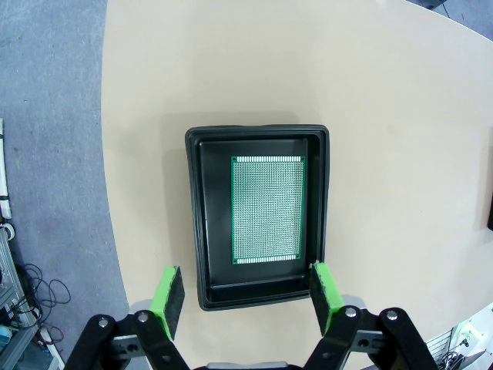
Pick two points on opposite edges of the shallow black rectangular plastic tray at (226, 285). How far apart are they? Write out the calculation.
Real span: about 13.4 cm
Edges: (193, 219), (326, 208)
Span in pixels = sqrt((326 - 193)^2 + (219 - 208)^2) = 133 px
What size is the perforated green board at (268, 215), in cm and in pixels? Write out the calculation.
Real span: about 11.8 cm
Edges: (268, 156), (268, 261)
Span in pixels = 261 - 156 = 105 px
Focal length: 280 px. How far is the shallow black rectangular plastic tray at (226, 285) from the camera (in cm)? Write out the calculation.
Depth = focal length * real span / span in pixels = 280 * 13.4 / 133 = 28.2 cm
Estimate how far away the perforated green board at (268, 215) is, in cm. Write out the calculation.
Depth = focal length * real span / span in pixels = 280 * 11.8 / 105 = 31.5 cm
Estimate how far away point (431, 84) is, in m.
0.306
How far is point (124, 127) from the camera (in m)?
0.259
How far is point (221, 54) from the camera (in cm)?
26.0
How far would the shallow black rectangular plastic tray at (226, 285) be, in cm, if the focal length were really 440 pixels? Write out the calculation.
Depth = focal length * real span / span in pixels = 440 * 13.4 / 133 = 44.3 cm
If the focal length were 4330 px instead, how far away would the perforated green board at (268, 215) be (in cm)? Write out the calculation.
Depth = focal length * real span / span in pixels = 4330 * 11.8 / 105 = 486.6 cm
